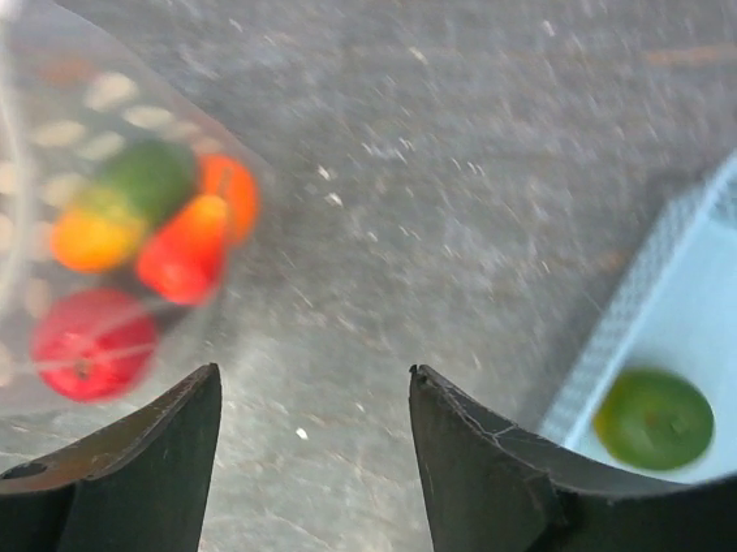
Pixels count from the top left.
Suppose the image is mirrored across its horizontal midline. Is the bright red fruit seen at (95,339) then left or right of centre?
=> left
Which side of the frame should the arm head for if it wants to avoid the light-blue basket seen at (668,319): right or left?
=> left
Which half of the photo should I crop off to keep the part of the light-blue basket seen at (668,319), left or right?
=> left
